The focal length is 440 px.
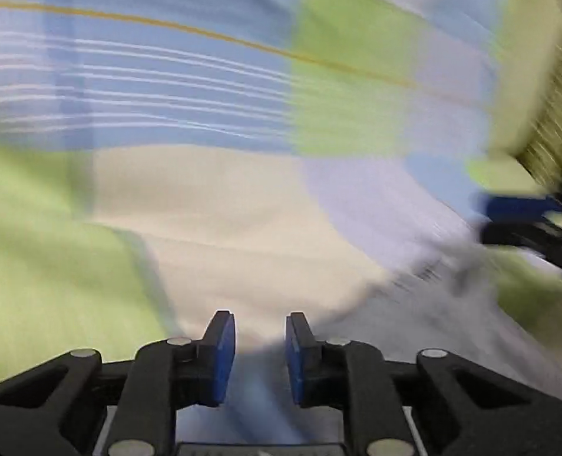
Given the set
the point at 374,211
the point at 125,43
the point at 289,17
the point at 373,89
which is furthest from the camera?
the point at 373,89

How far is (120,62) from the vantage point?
0.194 metres

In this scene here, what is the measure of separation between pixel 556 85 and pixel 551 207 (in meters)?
0.772

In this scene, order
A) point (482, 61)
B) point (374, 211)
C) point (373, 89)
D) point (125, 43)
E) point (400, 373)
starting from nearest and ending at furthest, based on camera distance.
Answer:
point (400, 373)
point (125, 43)
point (374, 211)
point (373, 89)
point (482, 61)

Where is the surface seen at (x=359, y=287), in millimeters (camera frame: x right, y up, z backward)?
(42, -32, -236)

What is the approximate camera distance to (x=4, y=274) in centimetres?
15.0

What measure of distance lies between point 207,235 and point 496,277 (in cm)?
20.5

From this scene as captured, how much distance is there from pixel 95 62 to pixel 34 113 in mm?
40

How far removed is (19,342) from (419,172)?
1.268ft

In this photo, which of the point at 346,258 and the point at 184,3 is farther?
the point at 346,258

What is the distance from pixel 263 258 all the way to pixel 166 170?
6.5 cm

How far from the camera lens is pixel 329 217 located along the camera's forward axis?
28.2cm

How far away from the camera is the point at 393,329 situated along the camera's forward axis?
0.202m

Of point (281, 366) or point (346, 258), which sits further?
point (346, 258)

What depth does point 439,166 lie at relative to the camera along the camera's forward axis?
0.469 metres

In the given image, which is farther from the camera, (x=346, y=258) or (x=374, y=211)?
(x=374, y=211)

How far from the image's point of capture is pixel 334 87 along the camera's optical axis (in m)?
0.334

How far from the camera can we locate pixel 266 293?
0.672 feet

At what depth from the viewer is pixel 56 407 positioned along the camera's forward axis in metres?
0.065

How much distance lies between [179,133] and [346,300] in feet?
0.399

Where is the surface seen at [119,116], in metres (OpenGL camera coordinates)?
(-0.076, 0.053, -0.194)

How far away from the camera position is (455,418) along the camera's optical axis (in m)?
0.066

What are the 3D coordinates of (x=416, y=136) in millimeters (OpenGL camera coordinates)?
(144, 97, -446)
